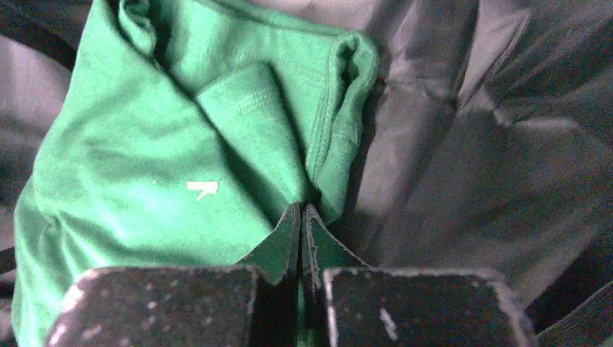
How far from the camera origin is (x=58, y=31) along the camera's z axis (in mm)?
214

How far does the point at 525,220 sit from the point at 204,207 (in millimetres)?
142

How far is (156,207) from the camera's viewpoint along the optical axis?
0.162m

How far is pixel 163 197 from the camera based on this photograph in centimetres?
16.0

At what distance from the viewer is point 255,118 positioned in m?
0.151

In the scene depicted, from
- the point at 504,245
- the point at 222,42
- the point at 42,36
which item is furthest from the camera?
the point at 42,36

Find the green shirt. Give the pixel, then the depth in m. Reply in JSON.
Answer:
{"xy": [144, 166], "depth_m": 0.167}

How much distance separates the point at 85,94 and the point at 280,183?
0.123m

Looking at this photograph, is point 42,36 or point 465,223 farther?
point 42,36

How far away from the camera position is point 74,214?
18.2 cm

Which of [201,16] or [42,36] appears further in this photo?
[42,36]

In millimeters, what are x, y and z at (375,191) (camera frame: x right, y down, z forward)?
(32, 8, 140)

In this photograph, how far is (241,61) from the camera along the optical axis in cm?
15.9

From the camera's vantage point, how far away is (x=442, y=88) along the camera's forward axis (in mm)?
130

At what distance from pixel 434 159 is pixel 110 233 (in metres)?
0.174

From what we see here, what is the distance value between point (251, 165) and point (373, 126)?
0.060 metres

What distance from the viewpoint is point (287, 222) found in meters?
0.116

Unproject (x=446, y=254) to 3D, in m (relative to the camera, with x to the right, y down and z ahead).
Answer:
(0.061, 0.034, 0.135)
